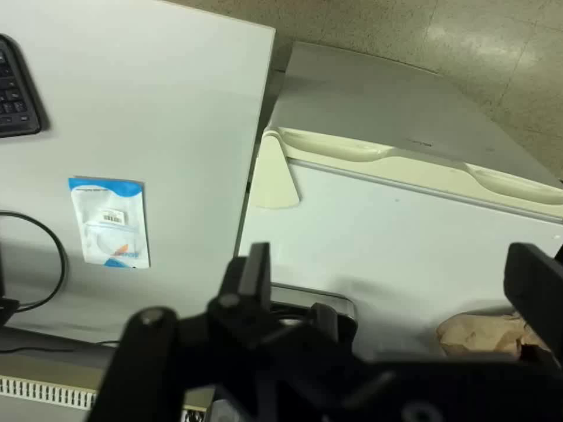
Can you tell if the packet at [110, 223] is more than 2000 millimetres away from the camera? Nope.
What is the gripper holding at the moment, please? Nothing that can be seen
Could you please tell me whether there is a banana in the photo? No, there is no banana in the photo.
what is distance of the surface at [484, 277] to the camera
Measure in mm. 632
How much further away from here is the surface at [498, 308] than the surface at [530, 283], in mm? 520
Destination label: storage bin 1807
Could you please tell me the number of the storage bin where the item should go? Bin 1807
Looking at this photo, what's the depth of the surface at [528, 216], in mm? 574
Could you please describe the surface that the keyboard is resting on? It is resting on a smooth, pale white or grey tabletop.
